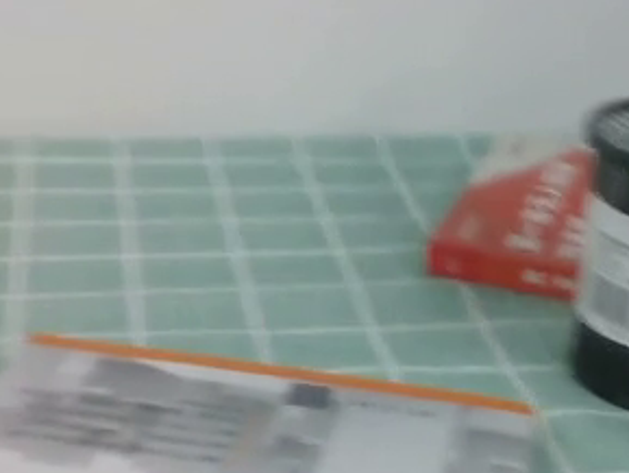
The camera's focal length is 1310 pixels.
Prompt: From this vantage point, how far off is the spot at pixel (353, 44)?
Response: 74.3 cm.

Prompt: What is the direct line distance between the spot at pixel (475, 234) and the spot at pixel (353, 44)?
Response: 17.0 cm.

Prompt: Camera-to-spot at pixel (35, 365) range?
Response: 48.3 cm.

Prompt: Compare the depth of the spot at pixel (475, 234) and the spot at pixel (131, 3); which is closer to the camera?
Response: The spot at pixel (475, 234).

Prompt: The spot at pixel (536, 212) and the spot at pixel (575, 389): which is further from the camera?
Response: The spot at pixel (536, 212).

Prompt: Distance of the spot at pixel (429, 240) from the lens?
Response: 61.5 cm.

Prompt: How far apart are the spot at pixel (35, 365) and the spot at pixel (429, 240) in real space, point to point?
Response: 20.7 cm.

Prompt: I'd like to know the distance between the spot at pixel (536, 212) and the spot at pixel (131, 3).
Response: 24.1 cm.

